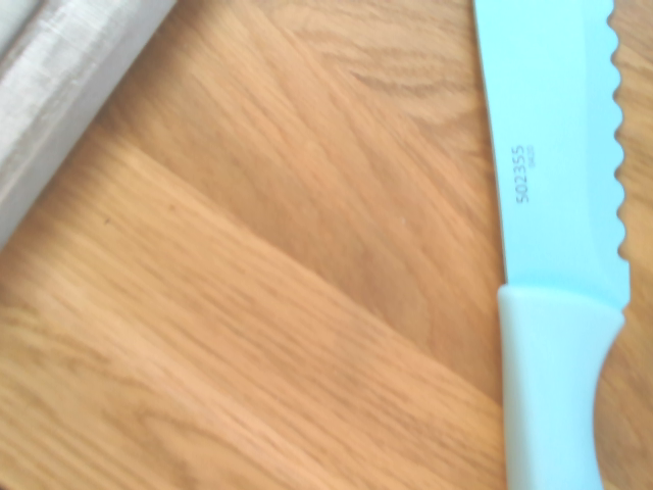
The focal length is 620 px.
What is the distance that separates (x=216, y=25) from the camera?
167mm

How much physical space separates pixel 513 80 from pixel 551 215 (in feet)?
0.121

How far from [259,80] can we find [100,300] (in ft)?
0.242

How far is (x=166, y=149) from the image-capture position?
16.8cm

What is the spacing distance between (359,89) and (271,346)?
74mm

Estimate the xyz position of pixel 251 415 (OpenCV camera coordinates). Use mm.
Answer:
(-21, 48, 170)

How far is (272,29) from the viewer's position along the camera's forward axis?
16.7cm

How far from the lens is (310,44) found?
167 mm

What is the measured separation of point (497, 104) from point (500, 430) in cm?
8.8

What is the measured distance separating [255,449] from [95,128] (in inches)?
3.83

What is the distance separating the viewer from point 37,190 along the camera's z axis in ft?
0.520

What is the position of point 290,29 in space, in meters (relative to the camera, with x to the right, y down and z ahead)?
(-0.010, -0.057, 0.167)

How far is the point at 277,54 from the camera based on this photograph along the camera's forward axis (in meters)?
0.167

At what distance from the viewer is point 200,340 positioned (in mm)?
169

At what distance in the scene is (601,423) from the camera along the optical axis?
170 millimetres

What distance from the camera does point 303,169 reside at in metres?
0.168

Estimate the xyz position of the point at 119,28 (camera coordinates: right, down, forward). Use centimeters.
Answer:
(-5.1, -5.2, 15.3)

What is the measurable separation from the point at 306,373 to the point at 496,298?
56mm
